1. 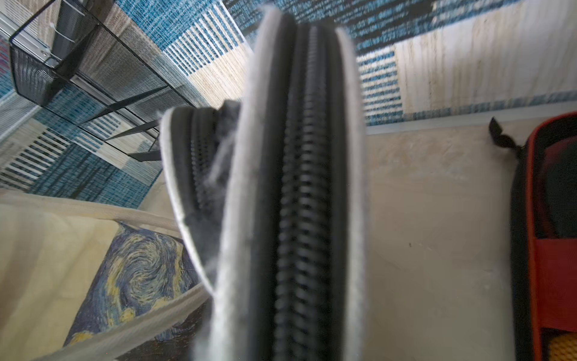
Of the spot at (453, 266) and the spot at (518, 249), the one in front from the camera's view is the spot at (518, 249).
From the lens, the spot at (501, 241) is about 19.3 cm away.
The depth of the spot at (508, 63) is 23.6 cm.
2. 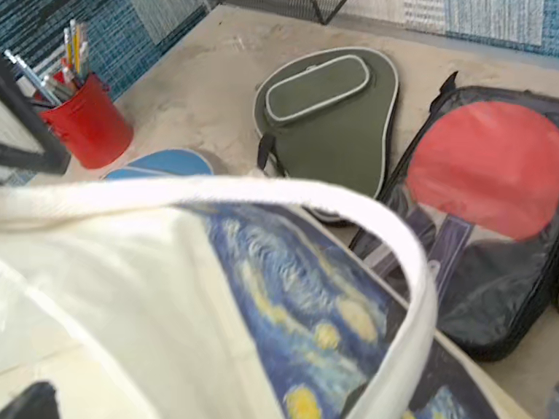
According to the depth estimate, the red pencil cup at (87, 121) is 70.4 cm from the camera.
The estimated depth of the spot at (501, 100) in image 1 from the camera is 26.8 cm.
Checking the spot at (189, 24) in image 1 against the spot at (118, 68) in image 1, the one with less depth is the spot at (189, 24) in image 1.
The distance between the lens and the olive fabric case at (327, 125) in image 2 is 61.6 cm.
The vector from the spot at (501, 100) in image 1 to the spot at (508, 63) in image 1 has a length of 5.0 cm.
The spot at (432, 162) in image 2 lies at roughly 51.7 cm from the camera.
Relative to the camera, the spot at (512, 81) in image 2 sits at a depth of 57.6 cm.
